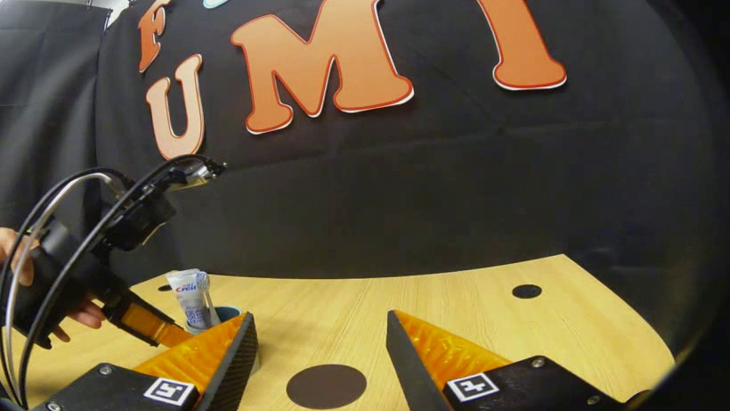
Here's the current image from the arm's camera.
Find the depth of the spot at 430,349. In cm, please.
10.8 centimeters
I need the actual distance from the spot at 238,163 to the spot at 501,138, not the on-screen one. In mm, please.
567 millimeters
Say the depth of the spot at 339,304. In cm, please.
49.5 centimeters
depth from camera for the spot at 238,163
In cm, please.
61.2 centimeters
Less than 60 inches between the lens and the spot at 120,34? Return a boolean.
True
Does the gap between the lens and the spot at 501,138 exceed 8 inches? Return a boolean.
True
